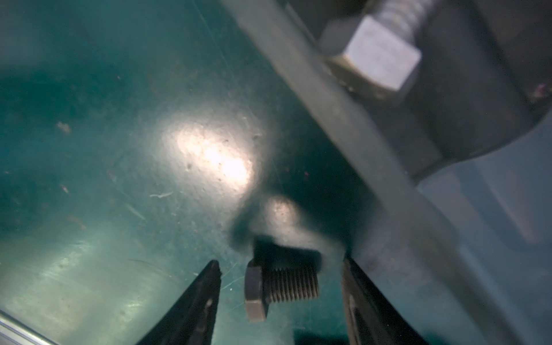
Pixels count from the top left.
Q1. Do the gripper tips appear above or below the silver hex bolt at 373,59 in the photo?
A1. below

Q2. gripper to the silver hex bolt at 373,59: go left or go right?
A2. right

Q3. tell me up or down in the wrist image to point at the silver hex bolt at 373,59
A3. up

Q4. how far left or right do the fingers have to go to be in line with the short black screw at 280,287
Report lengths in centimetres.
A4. right 0.2 cm

